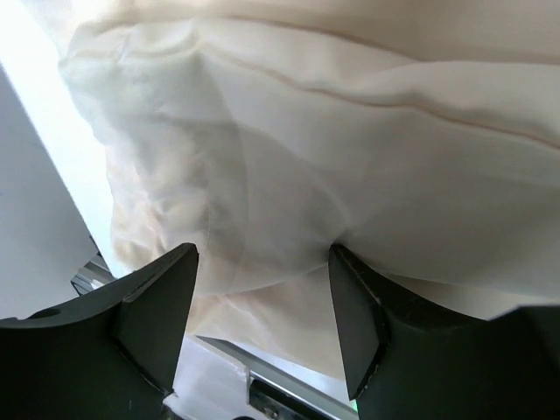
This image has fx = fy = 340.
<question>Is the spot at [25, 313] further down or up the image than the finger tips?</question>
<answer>down</answer>
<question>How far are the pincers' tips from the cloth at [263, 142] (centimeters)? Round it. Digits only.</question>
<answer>5</answer>
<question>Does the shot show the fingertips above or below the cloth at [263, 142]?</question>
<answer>below</answer>
